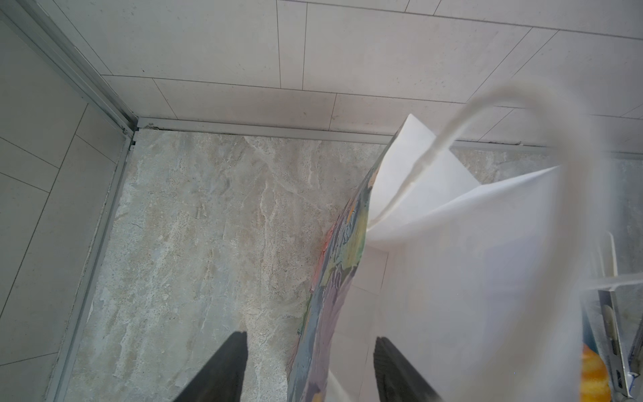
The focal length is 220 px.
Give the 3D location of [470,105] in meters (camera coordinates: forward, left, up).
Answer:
(0.391, -0.278, 0.175)

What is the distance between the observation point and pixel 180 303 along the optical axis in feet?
1.12

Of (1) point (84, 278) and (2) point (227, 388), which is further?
(1) point (84, 278)

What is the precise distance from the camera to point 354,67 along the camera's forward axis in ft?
1.14

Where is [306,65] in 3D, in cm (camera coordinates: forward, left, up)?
(34.4, 0.7, 21.1)

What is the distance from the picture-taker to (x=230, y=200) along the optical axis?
0.39 m

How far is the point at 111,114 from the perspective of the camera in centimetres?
40.2

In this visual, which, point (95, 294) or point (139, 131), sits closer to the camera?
point (95, 294)

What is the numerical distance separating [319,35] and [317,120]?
154 millimetres

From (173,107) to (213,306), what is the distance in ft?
1.14

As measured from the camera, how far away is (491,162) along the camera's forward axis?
0.46 m

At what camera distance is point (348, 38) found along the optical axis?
30.8 centimetres

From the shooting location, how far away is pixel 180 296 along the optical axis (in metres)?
0.34

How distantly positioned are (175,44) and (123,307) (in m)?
0.36

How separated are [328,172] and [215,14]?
0.866 feet

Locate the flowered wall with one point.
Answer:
(341, 278)

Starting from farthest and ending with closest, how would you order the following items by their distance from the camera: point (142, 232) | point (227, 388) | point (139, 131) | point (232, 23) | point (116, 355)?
point (139, 131), point (142, 232), point (116, 355), point (232, 23), point (227, 388)

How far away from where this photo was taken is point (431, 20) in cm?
28.7
